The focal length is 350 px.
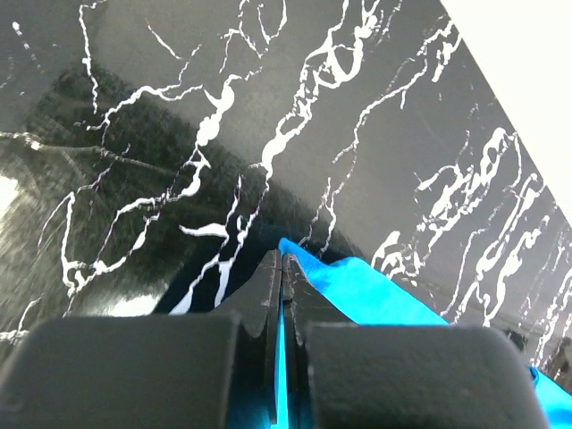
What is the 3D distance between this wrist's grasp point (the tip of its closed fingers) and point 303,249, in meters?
0.044

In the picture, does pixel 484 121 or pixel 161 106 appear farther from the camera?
pixel 484 121

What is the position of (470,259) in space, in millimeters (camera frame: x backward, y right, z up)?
(-279, 147, -34)

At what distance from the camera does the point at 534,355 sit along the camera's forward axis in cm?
37.9

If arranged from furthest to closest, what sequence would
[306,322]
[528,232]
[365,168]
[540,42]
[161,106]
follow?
[528,232]
[540,42]
[365,168]
[161,106]
[306,322]

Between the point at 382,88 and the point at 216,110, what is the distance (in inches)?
3.93

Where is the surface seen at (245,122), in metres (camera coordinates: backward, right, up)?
(-0.163, -0.020, 0.045)

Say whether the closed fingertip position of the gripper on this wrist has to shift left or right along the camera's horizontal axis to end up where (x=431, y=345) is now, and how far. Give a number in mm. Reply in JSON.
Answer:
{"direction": "right", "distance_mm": 16}

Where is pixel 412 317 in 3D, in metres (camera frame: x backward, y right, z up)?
(-0.241, 0.087, -0.070)

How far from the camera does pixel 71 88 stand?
128mm

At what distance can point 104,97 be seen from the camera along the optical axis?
0.438 ft

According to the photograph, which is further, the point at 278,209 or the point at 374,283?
the point at 374,283

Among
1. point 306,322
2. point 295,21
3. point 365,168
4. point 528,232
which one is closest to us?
point 306,322

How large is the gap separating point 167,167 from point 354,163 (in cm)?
10.4

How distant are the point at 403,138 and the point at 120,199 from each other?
16.4cm

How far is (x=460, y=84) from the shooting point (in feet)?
0.758

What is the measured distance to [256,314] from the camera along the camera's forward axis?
0.084m

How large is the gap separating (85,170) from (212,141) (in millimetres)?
53

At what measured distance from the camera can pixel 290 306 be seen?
91mm

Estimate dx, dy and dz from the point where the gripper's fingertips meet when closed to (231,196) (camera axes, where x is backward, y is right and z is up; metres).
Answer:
(-0.018, -0.025, 0.030)

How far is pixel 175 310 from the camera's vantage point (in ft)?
0.542

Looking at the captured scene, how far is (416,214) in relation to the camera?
0.772 feet

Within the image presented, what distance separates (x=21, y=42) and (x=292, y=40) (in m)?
0.108

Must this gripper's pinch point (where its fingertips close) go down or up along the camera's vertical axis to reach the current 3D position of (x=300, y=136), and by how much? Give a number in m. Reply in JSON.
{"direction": "up", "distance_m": 0.061}

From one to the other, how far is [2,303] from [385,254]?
19.9 centimetres

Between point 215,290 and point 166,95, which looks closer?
point 166,95

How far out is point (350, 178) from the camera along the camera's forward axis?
0.201 m
